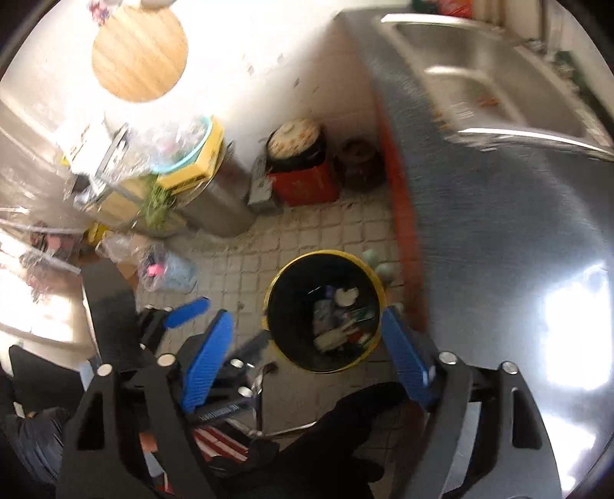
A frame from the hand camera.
Say whether the point at (x=502, y=306) is located less than 6.8 cm from the camera that shot this. (yes/no) No
What's the as-the-crow-flies distance from the point at (x=434, y=98) to the bin seen at (x=374, y=284)? Give it in centimetres. Just the number. 33.0
Give an estimate of the distance between the point at (x=340, y=231) and the point at (x=502, y=306). Give it in centimetres. Just the number. 91.3
What's the as-the-crow-flies distance from the point at (x=215, y=162) to the point at (x=159, y=135)? Give it in centimetres. Just the number. 27.0
How far off is the bin seen at (x=374, y=284) from whoever took this picture? Give it in centimetres. Just the number. 42.7
I want to know how far the point at (x=481, y=238) is from the point at (x=298, y=174). Give it in centimetres. Just the number. 82.5
Is the point at (x=298, y=174) less than 50 cm from the camera? (yes/no) No
How far away from the viewer does the point at (x=215, y=162) sit? Give it in centimetres. Just the number. 85.8
